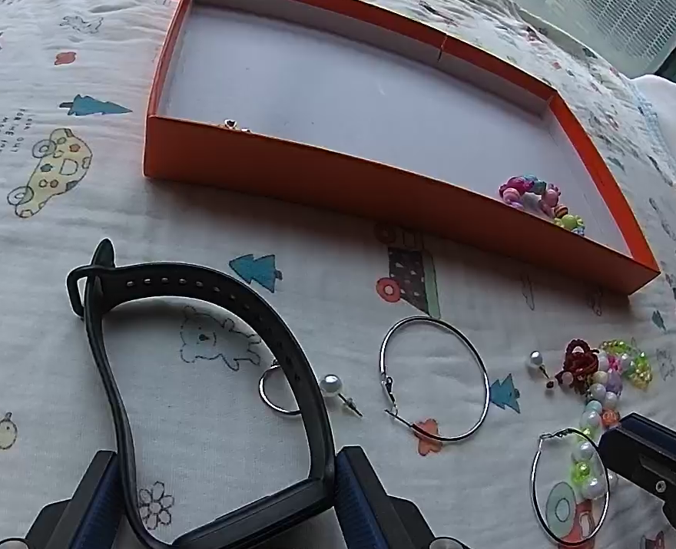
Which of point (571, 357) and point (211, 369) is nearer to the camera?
point (211, 369)

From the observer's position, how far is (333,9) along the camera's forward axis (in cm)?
29.8

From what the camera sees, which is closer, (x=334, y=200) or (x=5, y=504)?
(x=5, y=504)

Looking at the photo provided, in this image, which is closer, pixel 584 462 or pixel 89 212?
pixel 89 212

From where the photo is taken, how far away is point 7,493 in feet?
0.303

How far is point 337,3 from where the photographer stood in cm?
29.6

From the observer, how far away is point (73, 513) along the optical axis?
76mm

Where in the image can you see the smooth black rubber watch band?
[197,402]

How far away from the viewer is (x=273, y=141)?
6.47 inches

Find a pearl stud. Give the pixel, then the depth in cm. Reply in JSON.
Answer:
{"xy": [332, 386], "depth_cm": 14.9}

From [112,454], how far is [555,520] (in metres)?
0.167

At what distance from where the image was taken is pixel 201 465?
0.395 ft

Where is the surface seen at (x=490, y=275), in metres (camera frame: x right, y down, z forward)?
(0.074, -0.001, 0.219)

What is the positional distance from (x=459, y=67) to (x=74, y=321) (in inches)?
13.03

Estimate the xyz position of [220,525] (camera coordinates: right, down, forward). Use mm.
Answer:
(-26, 60, 98)

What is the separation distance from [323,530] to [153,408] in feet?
0.204

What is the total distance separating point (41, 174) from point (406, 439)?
168 millimetres

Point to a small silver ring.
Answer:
[275,388]

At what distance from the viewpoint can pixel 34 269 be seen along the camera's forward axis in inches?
5.22

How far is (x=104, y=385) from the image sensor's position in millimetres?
117
